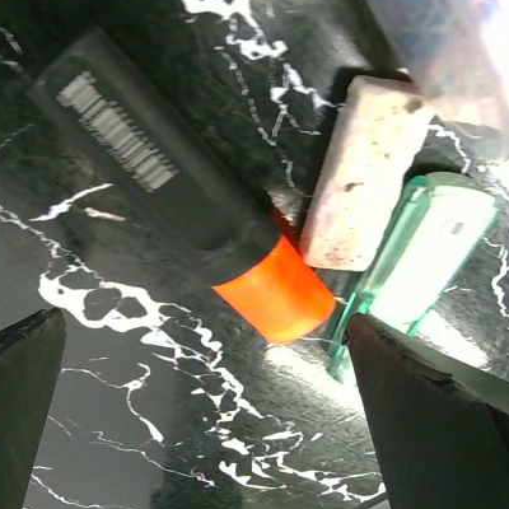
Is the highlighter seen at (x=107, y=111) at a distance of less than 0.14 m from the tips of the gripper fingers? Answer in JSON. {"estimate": true}
